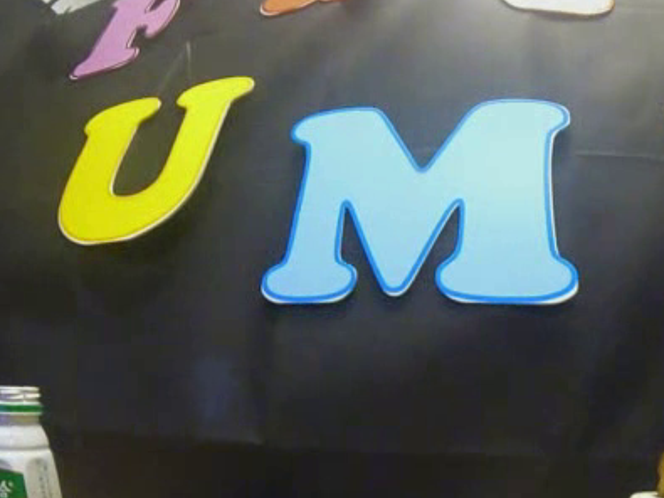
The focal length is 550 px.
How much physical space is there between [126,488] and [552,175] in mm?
700

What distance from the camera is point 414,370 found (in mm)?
538

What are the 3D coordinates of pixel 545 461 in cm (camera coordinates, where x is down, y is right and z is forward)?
(23.5, 21.2, 46.0)

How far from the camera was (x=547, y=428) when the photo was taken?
0.473 meters

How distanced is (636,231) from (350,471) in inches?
17.44

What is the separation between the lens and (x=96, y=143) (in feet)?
2.763

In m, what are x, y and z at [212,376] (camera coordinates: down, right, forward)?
(0.163, -0.145, 0.611)

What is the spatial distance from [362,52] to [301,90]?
0.117 metres

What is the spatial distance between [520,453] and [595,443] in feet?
0.264

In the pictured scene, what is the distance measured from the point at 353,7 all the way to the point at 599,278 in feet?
2.273

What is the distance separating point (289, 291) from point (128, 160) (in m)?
0.402

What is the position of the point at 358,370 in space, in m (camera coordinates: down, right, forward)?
(0.147, 0.028, 0.556)

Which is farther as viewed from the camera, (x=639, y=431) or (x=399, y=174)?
(x=399, y=174)

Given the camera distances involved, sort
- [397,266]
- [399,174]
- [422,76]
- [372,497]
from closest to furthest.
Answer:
[372,497] < [397,266] < [399,174] < [422,76]

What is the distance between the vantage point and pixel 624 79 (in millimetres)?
646

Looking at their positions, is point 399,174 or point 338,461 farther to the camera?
point 399,174

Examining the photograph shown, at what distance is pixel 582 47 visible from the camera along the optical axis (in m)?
0.697

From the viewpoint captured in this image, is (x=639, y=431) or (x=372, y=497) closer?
(x=639, y=431)

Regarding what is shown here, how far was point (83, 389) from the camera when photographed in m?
0.664

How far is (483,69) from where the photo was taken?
714 mm

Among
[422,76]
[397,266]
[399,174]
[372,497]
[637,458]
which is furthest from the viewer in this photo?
[422,76]

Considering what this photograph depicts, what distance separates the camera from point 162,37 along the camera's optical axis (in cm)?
99.6

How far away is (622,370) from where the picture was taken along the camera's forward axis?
473mm
